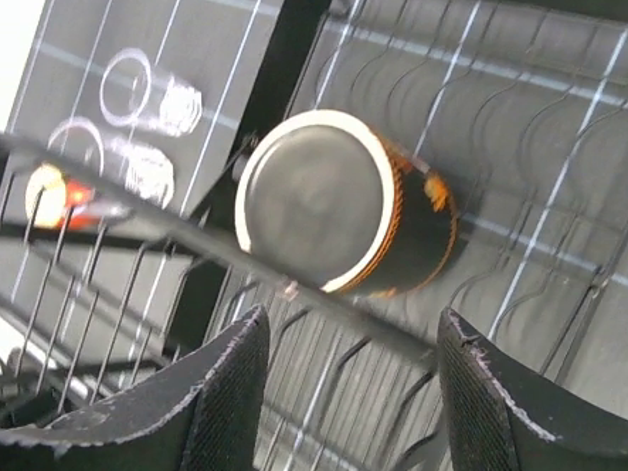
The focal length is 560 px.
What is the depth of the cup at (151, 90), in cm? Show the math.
Real span ≈ 6.4 cm
Edge pixels: (145, 130), (156, 67)
Span in pixels = √((156 − 145)² + (130 − 67)²) = 64 px
Distance from the camera = focal length × real span ÷ span in pixels = 560 × 6.4 ÷ 64 = 56.0 cm
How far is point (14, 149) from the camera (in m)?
0.254
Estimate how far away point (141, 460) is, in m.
0.061
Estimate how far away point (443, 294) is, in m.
0.412
